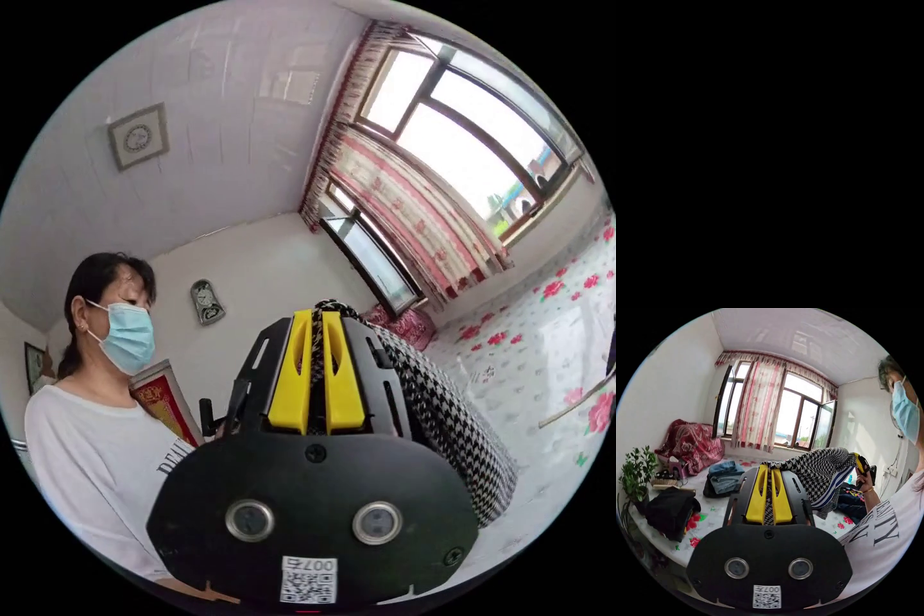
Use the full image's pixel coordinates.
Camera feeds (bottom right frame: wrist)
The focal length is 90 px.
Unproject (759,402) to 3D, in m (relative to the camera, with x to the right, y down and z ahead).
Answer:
(-0.277, -1.461, 1.854)

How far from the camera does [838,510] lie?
36.09 inches

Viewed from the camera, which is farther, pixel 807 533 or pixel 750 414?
pixel 750 414

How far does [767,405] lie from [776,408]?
9.73 inches

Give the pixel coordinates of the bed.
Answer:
(712, 513)

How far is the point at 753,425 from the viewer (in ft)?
6.596

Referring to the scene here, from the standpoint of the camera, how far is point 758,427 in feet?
6.699

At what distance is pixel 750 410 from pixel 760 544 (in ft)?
7.632

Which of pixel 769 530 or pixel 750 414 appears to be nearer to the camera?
pixel 769 530

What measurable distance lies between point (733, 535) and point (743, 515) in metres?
0.019

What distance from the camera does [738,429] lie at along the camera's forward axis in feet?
6.522

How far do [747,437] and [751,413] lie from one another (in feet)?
1.911

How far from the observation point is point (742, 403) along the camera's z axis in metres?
1.798

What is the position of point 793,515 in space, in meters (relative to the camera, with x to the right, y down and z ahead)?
(0.018, 0.041, 0.064)

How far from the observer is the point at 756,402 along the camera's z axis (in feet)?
6.016

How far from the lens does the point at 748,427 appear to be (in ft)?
6.590

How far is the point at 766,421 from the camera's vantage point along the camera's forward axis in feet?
6.656

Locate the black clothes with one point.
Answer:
(670,511)
